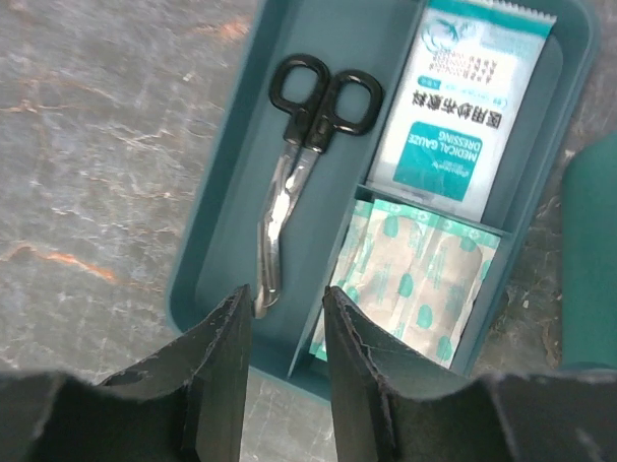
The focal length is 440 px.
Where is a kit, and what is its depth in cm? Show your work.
Pixel: (403, 102)
Endpoints: (225, 114), (527, 227)
Size in pixels = √((527 − 225)² + (227 − 114)²) = 322 px
Actual size ≈ 15.5 cm
Distance from the camera = focal length × actual size / size in pixels = 440 × 15.5 / 322 = 21.2 cm
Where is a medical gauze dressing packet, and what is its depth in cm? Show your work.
Pixel: (481, 36)
Endpoints: (402, 80), (514, 120)
Size in pixels = √((514 − 402)² + (120 − 80)²) = 119 px
Actual size ≈ 5.7 cm
Distance from the camera = focal length × actual size / size in pixels = 440 × 5.7 / 119 = 21.1 cm
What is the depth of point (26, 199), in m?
0.292
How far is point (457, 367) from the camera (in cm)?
21.8
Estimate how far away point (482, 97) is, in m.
0.211
